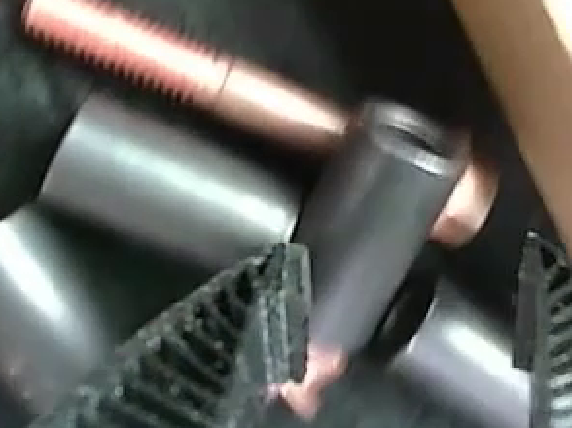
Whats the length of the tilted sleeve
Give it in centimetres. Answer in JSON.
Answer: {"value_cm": 3.3}
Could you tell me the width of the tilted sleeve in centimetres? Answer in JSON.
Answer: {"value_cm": 1.7}
